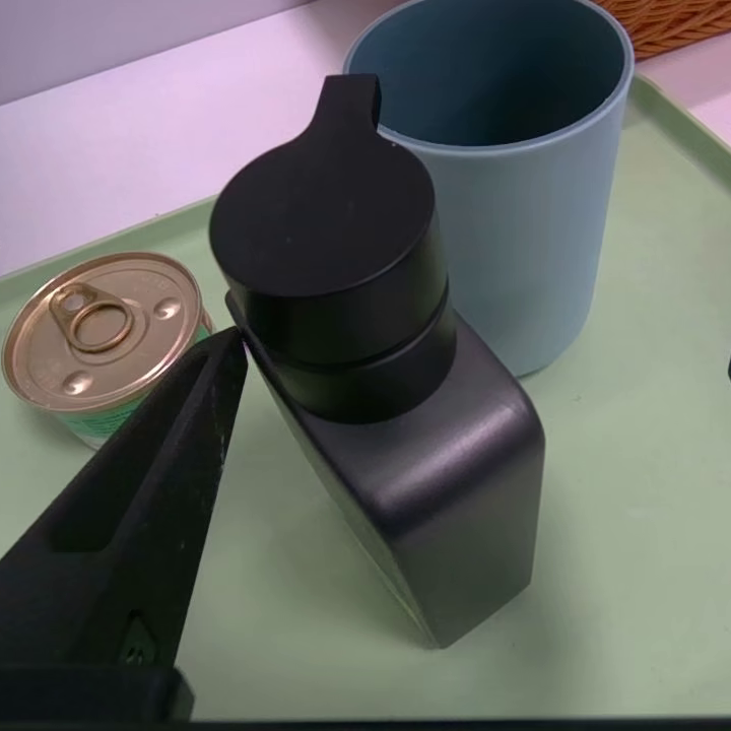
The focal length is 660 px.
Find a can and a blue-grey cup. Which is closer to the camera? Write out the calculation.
Can: pixel (112, 321), depth ≈ 22.2 cm
Blue-grey cup: pixel (505, 72), depth ≈ 19.5 cm
Compare the depths: 19.5 < 22.2
Answer: blue-grey cup
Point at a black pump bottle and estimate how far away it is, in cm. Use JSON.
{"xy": [410, 414], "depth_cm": 11.0}
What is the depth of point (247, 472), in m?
0.222
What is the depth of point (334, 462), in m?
0.108
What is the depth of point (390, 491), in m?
0.105
